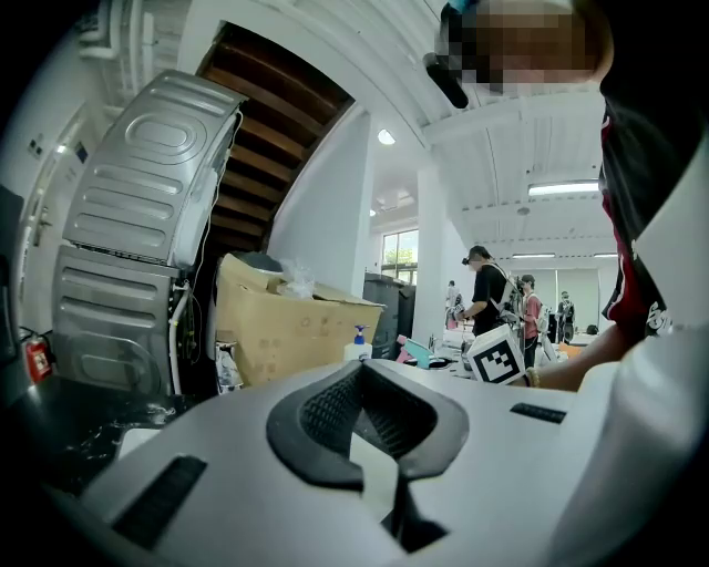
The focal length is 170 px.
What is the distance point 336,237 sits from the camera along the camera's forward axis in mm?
1111

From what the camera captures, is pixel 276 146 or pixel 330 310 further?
pixel 276 146

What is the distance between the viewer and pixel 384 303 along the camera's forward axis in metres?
1.366

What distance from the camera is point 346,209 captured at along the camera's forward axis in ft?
3.564

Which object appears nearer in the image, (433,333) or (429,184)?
(433,333)

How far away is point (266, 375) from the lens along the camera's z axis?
0.402 meters

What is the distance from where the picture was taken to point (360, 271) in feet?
3.213

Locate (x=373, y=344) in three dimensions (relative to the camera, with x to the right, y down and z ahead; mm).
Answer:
(129, 483, 1208)

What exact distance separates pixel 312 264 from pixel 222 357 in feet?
3.373

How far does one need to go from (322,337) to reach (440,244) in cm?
143.6

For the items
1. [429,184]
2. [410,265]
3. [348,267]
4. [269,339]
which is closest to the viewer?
[269,339]

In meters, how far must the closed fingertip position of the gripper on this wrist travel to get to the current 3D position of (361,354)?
0.383

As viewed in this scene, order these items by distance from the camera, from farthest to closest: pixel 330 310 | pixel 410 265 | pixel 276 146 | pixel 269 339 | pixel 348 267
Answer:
pixel 410 265 > pixel 276 146 > pixel 348 267 > pixel 330 310 > pixel 269 339

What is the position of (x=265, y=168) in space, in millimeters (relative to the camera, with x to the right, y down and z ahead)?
(-914, -1125, 1368)

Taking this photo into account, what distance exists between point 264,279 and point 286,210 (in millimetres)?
1510

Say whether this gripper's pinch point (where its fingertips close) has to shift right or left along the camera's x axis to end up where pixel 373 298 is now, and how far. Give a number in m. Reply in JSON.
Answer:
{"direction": "right", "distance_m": 0.123}

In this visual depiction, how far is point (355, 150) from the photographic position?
3.765ft

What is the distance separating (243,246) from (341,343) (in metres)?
2.249

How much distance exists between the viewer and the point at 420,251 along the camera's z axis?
1.622 metres

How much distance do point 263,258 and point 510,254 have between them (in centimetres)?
594.4

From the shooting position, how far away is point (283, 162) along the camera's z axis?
1474 mm

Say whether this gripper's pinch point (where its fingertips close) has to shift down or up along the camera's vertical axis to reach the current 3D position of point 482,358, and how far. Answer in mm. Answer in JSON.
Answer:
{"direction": "down", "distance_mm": 51}

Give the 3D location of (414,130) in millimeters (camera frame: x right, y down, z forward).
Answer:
(556, -1447, 1228)

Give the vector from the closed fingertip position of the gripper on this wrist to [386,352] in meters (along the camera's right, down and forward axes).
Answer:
(0.240, 0.554, 1.225)

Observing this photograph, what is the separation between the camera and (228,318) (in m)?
0.389

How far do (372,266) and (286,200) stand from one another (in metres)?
2.185
